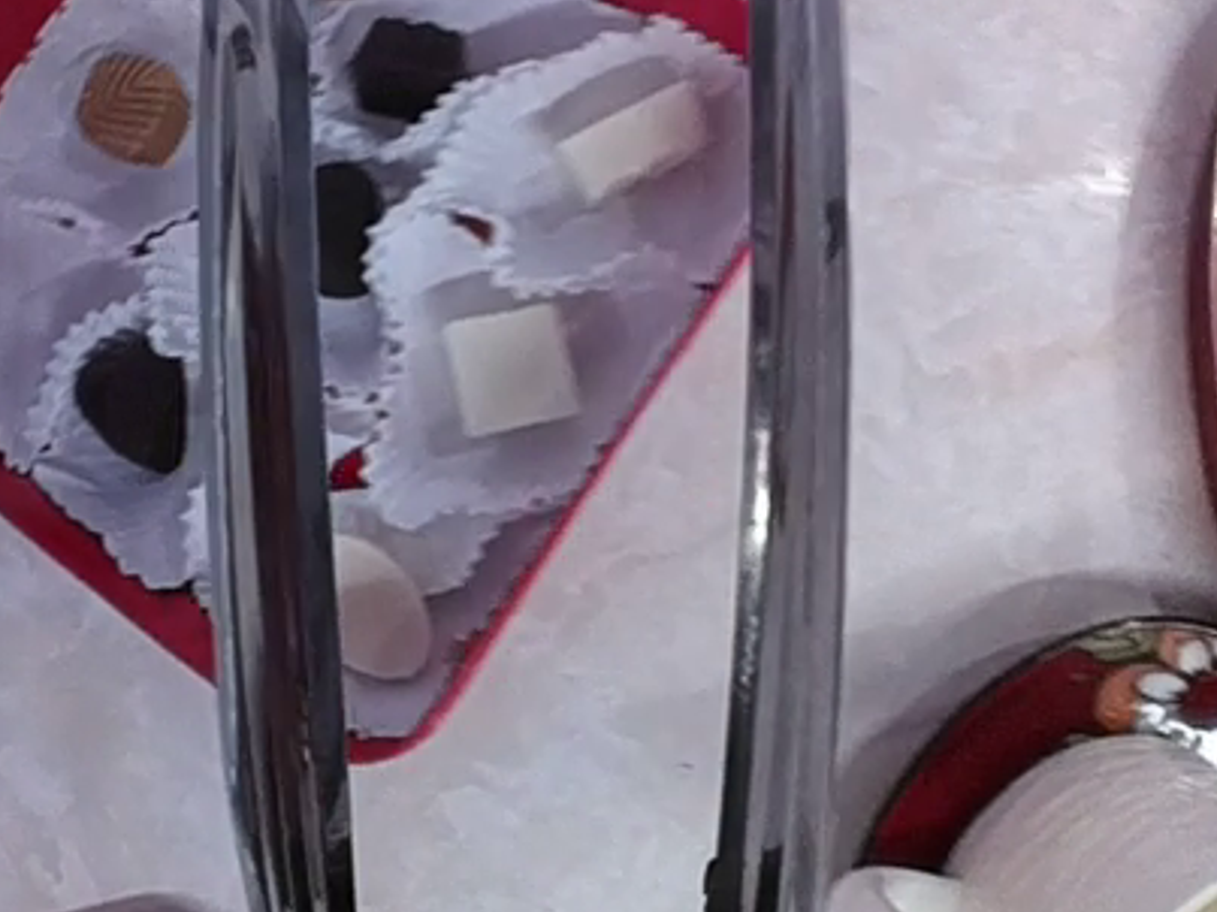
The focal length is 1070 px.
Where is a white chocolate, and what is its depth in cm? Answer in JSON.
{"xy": [508, 363], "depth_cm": 24.7}
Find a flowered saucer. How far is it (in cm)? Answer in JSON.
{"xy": [1182, 680], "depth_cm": 24.2}
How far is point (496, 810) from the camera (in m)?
0.260
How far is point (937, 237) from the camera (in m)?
0.264
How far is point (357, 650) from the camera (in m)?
0.246
